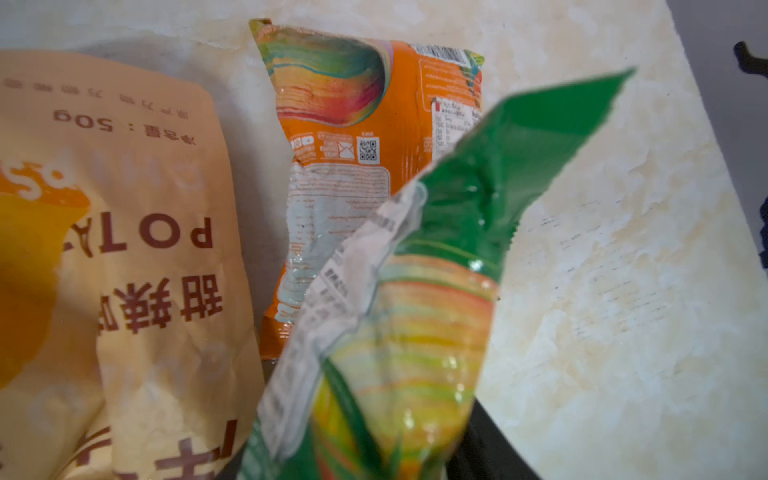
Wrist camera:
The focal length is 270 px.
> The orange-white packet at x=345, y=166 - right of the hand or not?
No.
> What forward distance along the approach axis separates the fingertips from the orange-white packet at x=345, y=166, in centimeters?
6.3 cm.
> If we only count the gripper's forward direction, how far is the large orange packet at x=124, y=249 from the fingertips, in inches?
0.7 in.
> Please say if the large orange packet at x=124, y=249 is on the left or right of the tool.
Left.
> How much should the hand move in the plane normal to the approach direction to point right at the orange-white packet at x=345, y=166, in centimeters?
1.1 cm to the left; 5.5 cm up.
